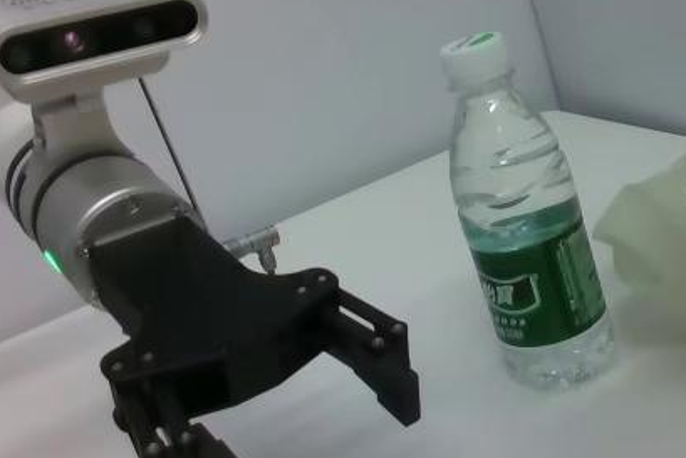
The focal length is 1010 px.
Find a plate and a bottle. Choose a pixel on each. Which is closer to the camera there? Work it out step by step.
Plate: at (681, 227), depth ~ 58.6 cm
Bottle: at (530, 245), depth ~ 48.1 cm
Compare the depths: 48.1 < 58.6
Closer: bottle
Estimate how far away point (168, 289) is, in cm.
37.6
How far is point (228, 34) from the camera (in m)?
0.881
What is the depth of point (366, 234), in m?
0.814
